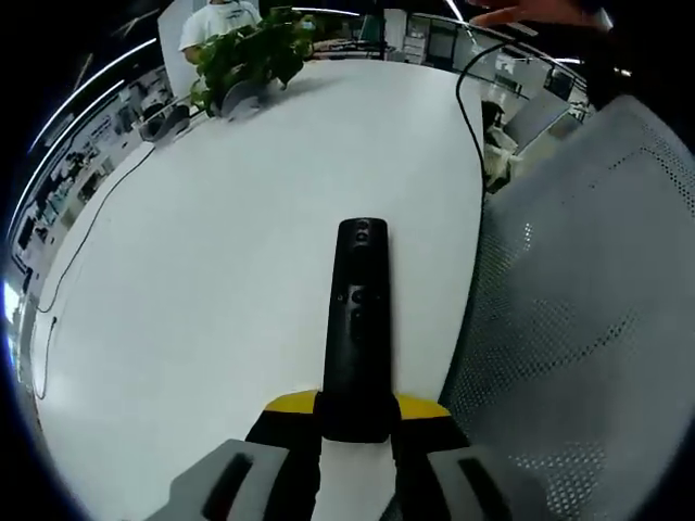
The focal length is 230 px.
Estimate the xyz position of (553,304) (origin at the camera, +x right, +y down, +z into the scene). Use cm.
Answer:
(11.0, 1.4, 9.4)

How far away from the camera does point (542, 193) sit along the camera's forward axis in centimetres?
12.3

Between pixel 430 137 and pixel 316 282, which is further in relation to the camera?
pixel 430 137

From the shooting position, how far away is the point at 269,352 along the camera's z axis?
0.446 feet

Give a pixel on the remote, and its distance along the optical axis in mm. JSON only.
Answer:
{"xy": [358, 314], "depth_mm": 120}

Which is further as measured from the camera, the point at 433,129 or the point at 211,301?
the point at 433,129

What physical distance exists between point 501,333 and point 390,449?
10.0cm

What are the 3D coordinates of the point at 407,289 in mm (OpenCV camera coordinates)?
(34, 7, 159)

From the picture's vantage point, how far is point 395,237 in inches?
7.12

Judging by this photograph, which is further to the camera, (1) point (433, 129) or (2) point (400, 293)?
(1) point (433, 129)

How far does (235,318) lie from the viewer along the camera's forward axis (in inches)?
5.77

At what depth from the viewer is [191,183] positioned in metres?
0.237

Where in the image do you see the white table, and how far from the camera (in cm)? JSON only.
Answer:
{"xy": [217, 271], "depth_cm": 16.6}

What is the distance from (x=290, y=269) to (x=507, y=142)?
0.910 meters

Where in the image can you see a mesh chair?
(588, 303)

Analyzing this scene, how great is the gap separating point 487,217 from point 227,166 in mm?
324

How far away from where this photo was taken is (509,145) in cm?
61.2

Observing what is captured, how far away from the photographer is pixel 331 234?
7.17 inches

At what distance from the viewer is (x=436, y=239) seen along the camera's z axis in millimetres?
180

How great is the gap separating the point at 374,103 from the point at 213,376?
1.608 feet
